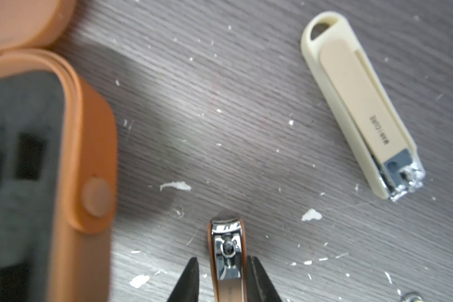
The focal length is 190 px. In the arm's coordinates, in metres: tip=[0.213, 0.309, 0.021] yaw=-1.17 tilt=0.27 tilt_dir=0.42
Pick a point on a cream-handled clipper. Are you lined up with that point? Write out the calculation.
Cream-handled clipper: pixel (377, 135)
Going straight down, the gripper lands at: (231, 259)
Offset right in the image ≈ 0.063 m
Offset up in the image ≈ 0.061 m
Image right, in the arm's axes = (cos(yaw), sin(yaw)) = (cos(-1.17), sin(-1.17)) = (0.390, -0.921)
Image up, in the arm's axes = (-sin(yaw), cos(yaw)) = (0.921, 0.390)
Move = offset right · image right + offset up · image up = 0.063 · (0.390, -0.921) + 0.061 · (0.921, 0.390) = (0.081, -0.034) m
Target = tip + move = (0.213, 0.309) + (0.081, -0.034) = (0.294, 0.275) m
Distance to move = √(0.081² + (-0.034)²) = 0.088 m
Lined up (within 0.02 m)? 0.088 ≥ 0.02, so no
